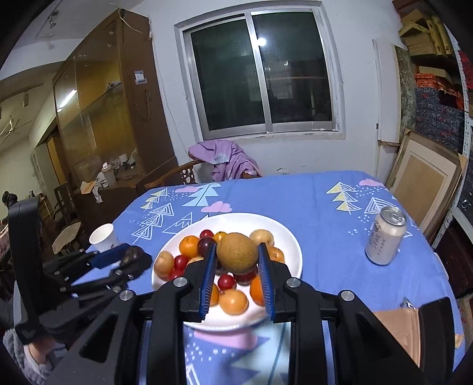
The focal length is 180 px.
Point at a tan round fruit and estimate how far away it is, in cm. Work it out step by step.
Position in the image: (236, 256)
Opposite edges: (237, 232), (237, 274)
Span in the image = 274 - 232 = 42 px
Physical span ≈ 2.7 cm
Distance from the camera = focal length × physical span / span in the image = 180 × 2.7 / 42 = 11.6 cm
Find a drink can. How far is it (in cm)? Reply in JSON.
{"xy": [384, 240], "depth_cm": 21.2}
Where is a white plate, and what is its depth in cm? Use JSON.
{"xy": [291, 246], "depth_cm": 29.3}
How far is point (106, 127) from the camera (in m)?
1.084
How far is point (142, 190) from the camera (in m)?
1.072
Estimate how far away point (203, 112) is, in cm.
137.8
